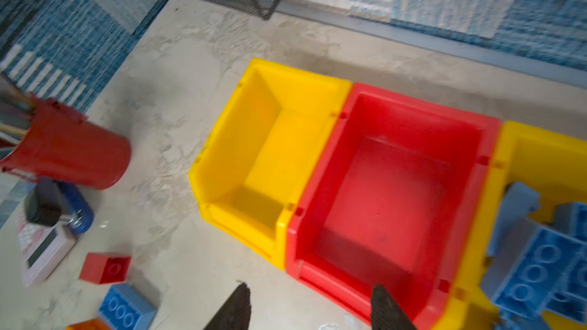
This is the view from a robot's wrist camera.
Does the empty red bin near (391,192) lie left or right of the jaws?
Right
The gripper needs to line up with the yellow bin near (560,152); what side-to-side move does that take (mm)?
Right 175mm
How much does the wrist need to advance for the fingertips to be even with the empty red bin near (391,192) (mm)?
151mm
Along the approach direction, how far is the yellow bin near (560,152) past the fingertips (mm)?
85mm
